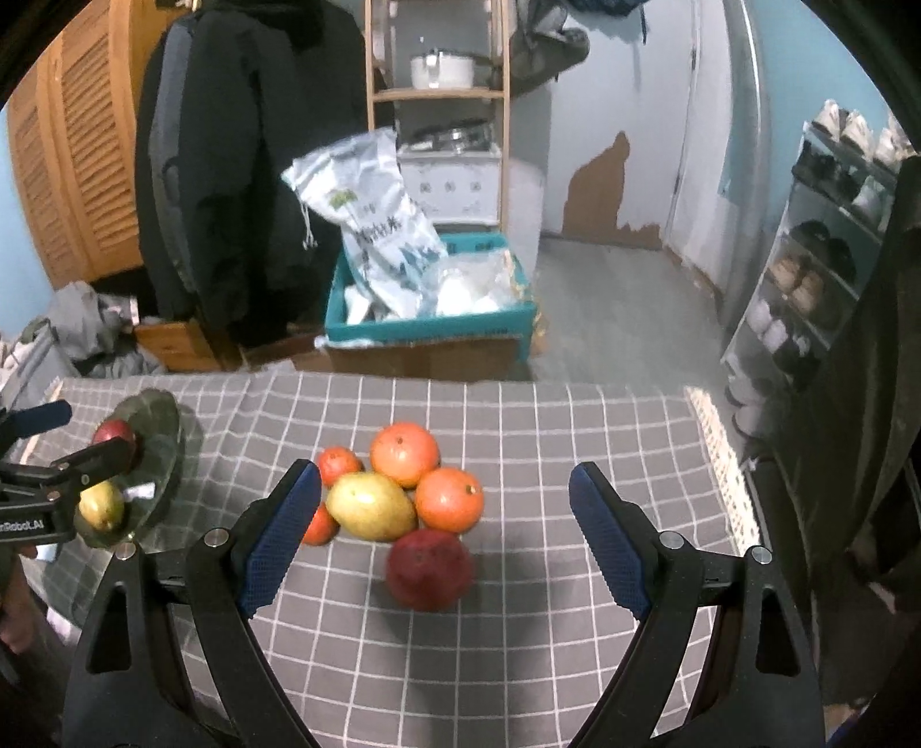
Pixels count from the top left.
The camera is 32.3 cm above the table.
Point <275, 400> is 3.1 cm above the table.
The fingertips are 20.9 cm off the table.
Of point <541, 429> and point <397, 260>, point <397, 260> is higher.
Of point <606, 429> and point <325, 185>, point <325, 185> is higher.
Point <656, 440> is 2.7 cm above the table.
